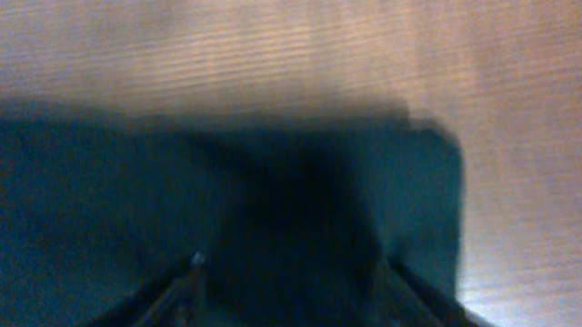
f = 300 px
In its own frame, the gripper should go toward the black cloth located at (108,200) by 6 cm left and 2 cm up.
